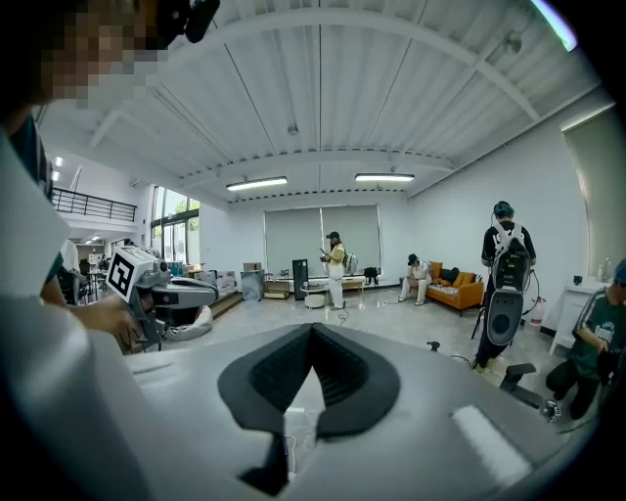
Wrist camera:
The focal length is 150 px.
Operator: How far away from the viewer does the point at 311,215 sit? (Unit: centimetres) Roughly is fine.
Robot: Roughly 461 centimetres.
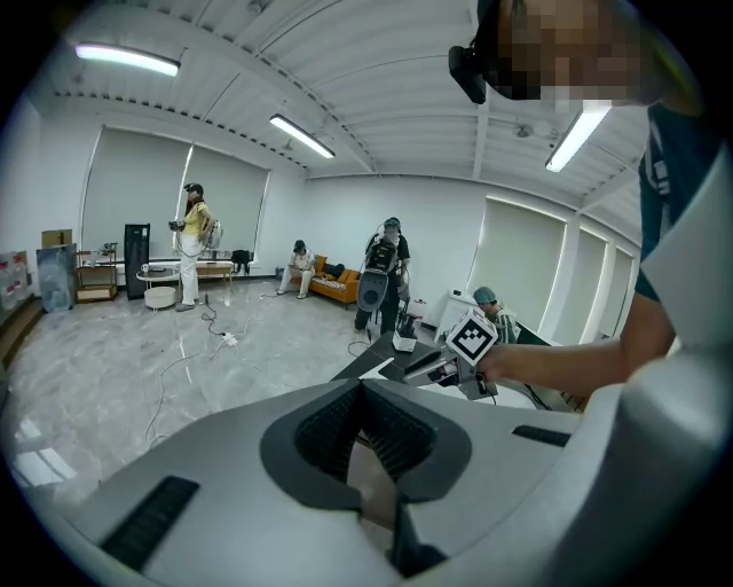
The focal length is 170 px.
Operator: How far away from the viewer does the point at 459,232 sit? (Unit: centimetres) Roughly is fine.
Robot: Roughly 282 centimetres.
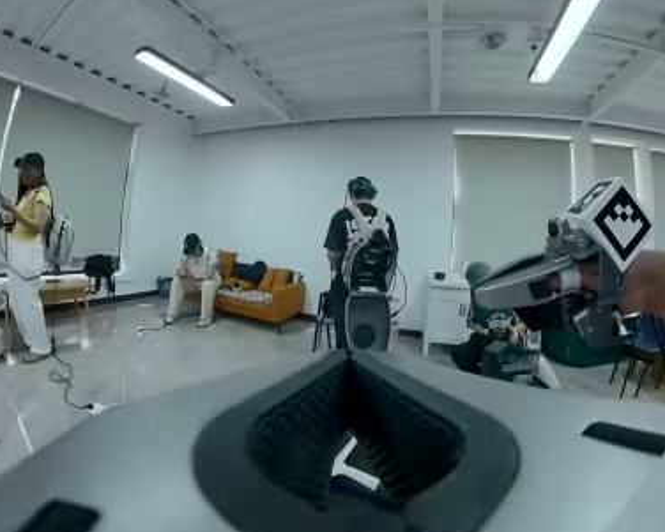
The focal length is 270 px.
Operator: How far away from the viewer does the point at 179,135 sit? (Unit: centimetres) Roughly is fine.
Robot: Roughly 400 centimetres.
